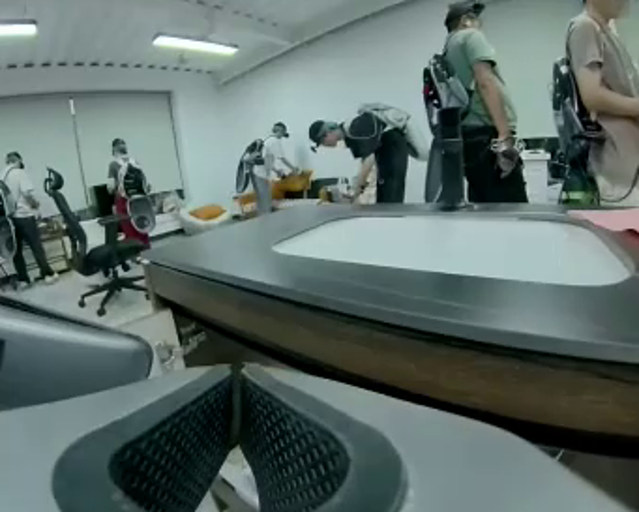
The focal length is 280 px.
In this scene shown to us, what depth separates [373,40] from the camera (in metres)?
3.278

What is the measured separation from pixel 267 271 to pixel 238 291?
0.122 ft

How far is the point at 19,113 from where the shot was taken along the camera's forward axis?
2186 millimetres

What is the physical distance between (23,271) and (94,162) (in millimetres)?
2012

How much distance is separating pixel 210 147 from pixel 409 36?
3765mm

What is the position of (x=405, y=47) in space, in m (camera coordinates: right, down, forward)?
(1.227, -2.537, 3.149)

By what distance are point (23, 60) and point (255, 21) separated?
10.574 ft

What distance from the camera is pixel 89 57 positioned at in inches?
99.33

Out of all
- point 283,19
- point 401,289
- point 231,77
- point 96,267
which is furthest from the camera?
point 231,77

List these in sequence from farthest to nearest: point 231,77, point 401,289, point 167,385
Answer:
1. point 231,77
2. point 401,289
3. point 167,385

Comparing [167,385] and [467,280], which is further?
[467,280]

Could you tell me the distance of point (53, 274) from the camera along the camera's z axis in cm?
233.1

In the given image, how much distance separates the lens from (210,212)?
14.384 feet

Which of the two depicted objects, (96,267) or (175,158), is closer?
(96,267)

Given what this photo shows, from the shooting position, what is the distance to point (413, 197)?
374.7cm

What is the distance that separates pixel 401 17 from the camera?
118.68 inches

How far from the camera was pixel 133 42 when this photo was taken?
2634mm

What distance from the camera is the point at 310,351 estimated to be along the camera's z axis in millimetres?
258

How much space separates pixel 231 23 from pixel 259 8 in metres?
0.418

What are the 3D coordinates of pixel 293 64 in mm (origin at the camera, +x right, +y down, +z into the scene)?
(-264, -2954, 3899)

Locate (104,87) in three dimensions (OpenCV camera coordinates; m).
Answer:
(-3.139, -2.604, 3.045)

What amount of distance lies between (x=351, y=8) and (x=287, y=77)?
1440 mm

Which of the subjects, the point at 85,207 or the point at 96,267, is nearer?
the point at 96,267
